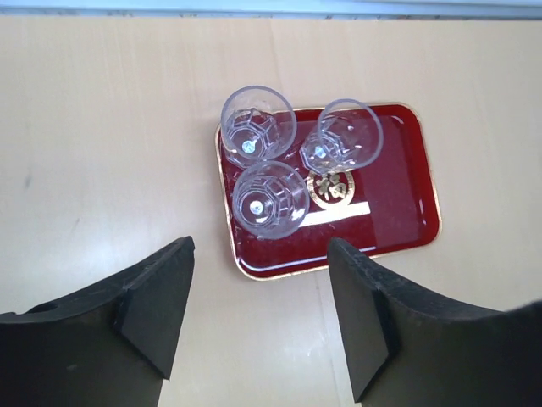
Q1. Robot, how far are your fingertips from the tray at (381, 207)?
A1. 258 mm

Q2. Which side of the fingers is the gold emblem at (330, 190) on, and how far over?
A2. right: 69 mm

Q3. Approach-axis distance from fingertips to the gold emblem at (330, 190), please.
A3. 160 mm

